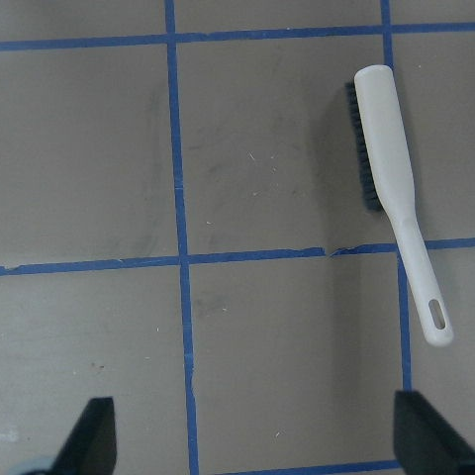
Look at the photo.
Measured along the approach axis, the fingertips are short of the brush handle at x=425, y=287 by 264mm.
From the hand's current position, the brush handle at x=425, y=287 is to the right.
